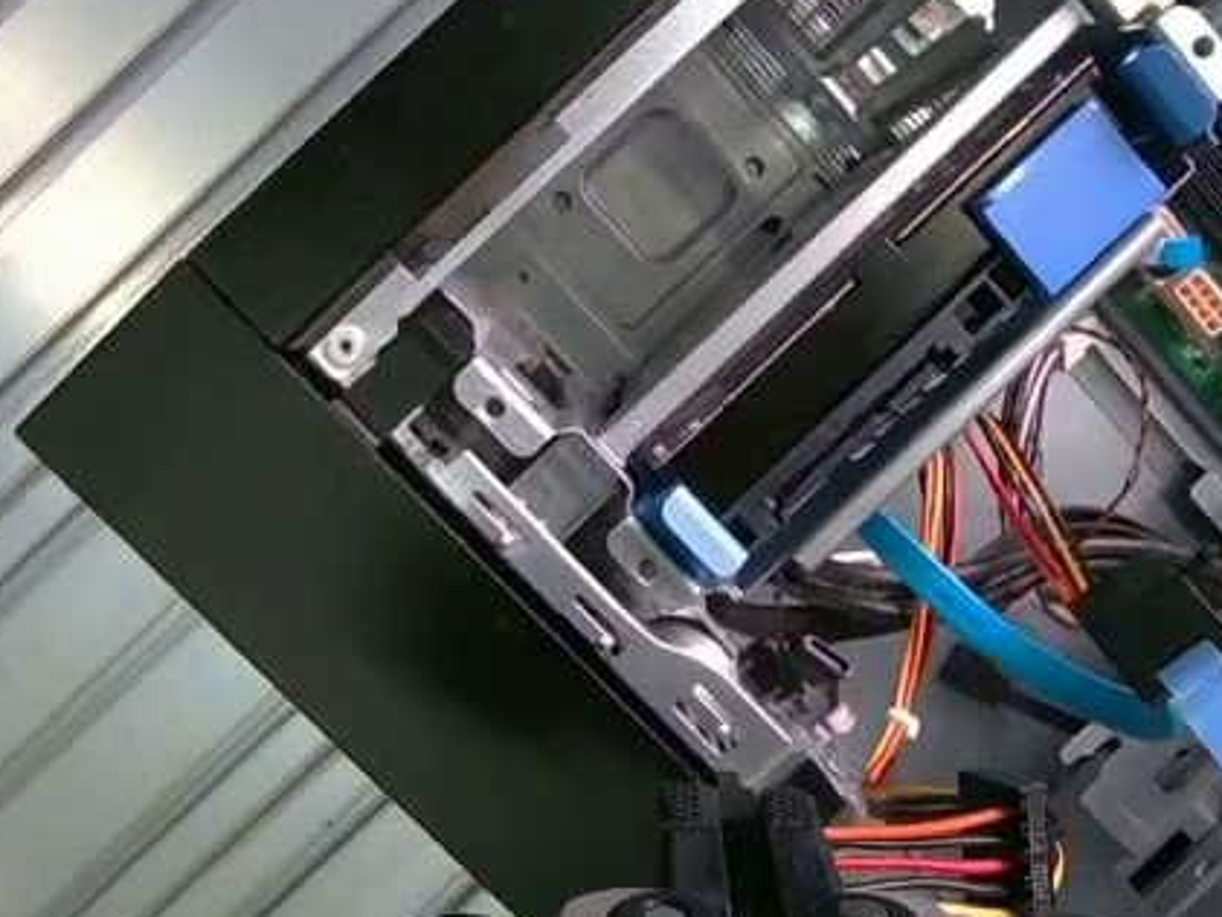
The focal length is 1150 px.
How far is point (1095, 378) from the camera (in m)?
0.348
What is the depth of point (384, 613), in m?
0.170
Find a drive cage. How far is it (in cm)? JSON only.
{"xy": [622, 236], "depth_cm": 33.7}
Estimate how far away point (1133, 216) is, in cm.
19.1
